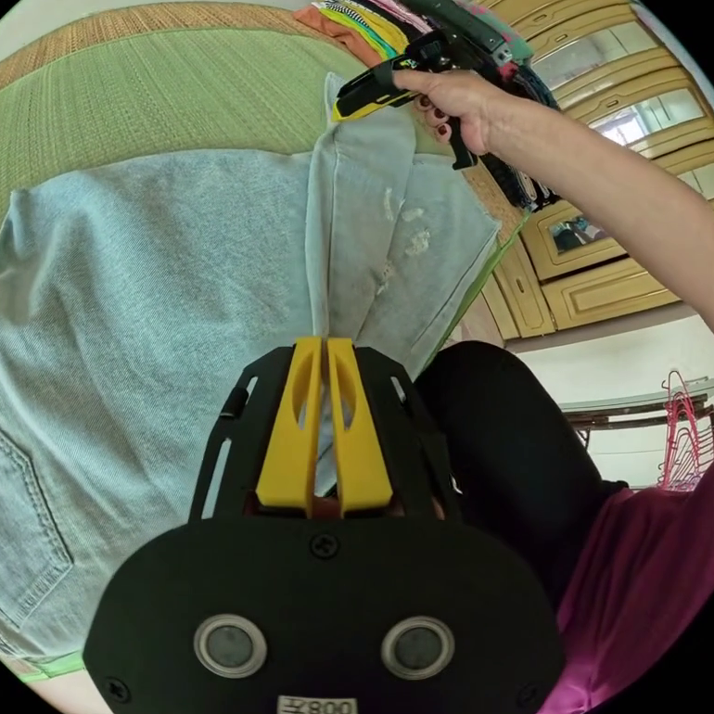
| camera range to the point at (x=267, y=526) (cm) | 5 |
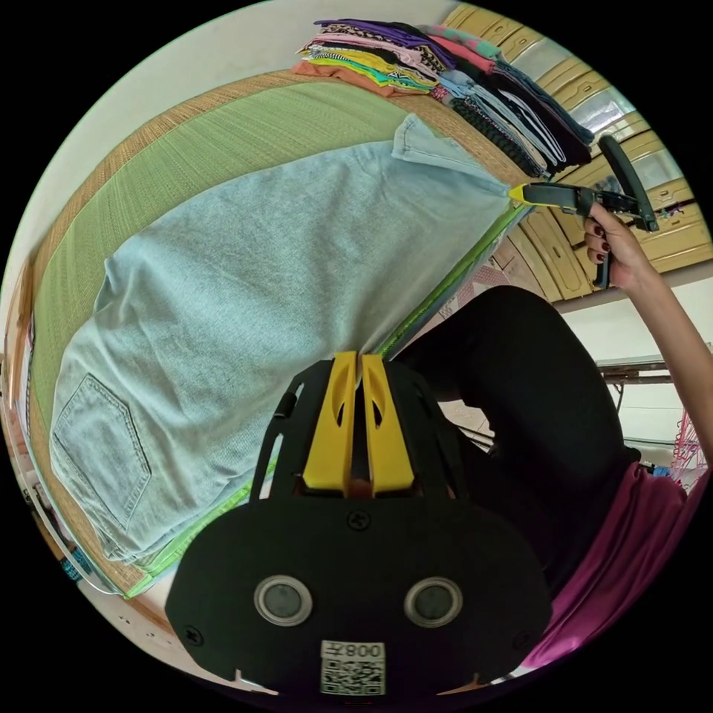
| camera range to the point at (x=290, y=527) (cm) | 5 |
